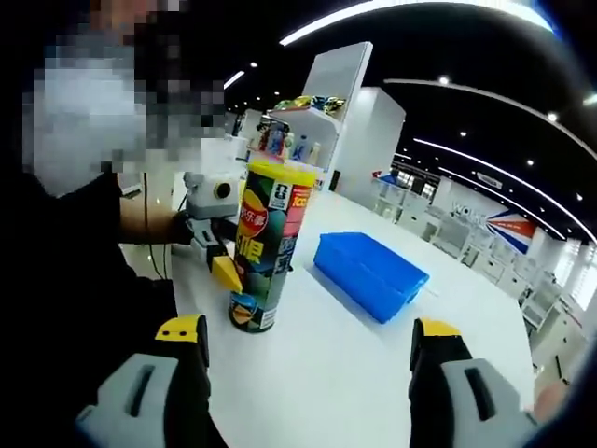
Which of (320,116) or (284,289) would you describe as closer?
(284,289)

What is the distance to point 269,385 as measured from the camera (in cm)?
16.4

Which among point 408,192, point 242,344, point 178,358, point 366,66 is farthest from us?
point 408,192

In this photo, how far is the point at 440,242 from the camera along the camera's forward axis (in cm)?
202.6

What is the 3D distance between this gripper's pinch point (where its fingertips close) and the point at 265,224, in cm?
8.7

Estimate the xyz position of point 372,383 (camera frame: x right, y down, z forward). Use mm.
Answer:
(86, 213, 191)

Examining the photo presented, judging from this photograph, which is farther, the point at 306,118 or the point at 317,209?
the point at 306,118

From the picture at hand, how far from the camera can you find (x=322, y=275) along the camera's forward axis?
1.378 feet

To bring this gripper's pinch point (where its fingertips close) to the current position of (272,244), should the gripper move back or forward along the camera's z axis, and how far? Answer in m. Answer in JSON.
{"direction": "forward", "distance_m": 0.053}

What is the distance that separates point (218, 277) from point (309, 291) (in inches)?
7.90

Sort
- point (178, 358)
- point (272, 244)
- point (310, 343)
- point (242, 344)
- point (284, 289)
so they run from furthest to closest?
point (284, 289), point (310, 343), point (242, 344), point (272, 244), point (178, 358)

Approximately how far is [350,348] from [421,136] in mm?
5799

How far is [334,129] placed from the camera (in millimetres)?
1281

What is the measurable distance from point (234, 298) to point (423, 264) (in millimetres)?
706

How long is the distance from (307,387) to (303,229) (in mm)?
510

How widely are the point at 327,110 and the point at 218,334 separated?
55.67 inches

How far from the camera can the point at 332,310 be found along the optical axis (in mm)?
324

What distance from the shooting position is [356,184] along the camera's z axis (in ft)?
10.075

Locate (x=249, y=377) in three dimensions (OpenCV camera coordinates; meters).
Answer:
(-0.067, 0.173, 0.167)

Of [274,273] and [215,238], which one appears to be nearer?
[274,273]

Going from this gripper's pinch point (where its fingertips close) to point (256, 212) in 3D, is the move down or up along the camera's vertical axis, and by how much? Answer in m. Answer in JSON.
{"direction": "up", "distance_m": 0.067}

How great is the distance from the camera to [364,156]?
296.2 cm

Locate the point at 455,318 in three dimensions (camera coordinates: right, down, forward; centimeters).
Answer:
(38.1, 24.3, 36.1)

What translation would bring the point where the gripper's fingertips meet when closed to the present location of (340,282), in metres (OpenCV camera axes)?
(0.054, 0.064, 0.267)

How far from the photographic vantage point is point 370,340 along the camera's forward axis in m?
0.271

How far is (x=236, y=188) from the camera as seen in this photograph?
0.272m

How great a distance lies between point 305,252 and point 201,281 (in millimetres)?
279
